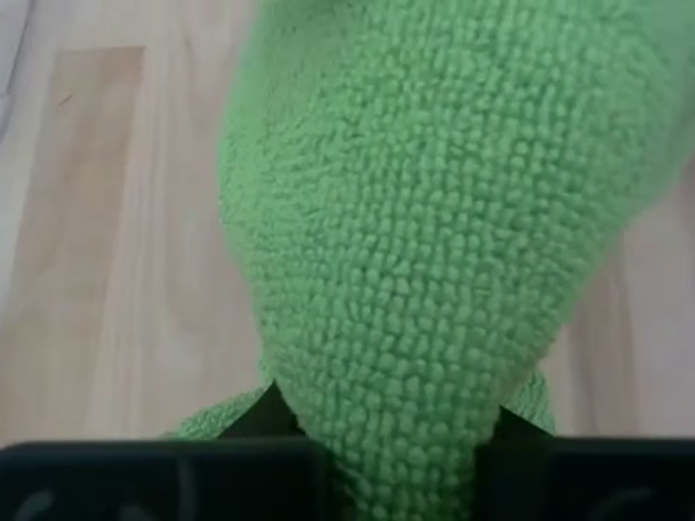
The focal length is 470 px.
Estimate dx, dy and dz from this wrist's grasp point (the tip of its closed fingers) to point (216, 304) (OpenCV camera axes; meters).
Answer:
(-0.055, -0.002, 0.077)

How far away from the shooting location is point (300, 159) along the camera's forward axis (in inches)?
2.82

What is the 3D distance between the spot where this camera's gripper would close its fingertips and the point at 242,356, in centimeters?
8.5

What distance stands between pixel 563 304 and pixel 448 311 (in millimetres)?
19

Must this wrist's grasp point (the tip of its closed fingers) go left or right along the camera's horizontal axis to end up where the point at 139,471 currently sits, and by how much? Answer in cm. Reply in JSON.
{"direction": "left", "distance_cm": 1.7}

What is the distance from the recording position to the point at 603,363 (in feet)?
0.571

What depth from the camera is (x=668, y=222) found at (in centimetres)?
18.7

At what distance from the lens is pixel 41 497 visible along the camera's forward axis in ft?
0.112

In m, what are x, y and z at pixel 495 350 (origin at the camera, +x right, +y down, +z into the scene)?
(0.019, 0.012, 0.064)

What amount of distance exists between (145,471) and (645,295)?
0.628 ft

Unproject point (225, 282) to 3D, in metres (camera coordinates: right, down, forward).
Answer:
(-0.051, 0.009, 0.189)

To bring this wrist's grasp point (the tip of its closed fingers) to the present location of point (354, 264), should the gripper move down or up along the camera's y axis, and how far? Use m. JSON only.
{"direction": "up", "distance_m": 0.020}

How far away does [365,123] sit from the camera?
2.61 inches

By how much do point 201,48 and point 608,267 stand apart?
201 mm

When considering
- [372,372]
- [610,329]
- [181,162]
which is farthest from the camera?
[181,162]

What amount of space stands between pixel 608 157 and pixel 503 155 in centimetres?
1.5

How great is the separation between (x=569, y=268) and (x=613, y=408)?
0.130 m

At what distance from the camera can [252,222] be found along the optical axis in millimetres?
77

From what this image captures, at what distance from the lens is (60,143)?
0.689 ft

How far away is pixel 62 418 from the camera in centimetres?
17.7

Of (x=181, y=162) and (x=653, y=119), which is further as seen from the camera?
(x=181, y=162)

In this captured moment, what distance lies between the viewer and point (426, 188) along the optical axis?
6.2 cm

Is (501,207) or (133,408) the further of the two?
(133,408)

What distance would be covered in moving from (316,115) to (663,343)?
0.165 m

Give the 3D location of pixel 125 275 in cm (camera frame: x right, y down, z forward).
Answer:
(-9.5, 0.6, 19.2)

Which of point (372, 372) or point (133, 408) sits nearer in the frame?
point (372, 372)

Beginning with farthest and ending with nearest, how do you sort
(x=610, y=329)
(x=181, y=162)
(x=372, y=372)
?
(x=181, y=162) > (x=610, y=329) > (x=372, y=372)
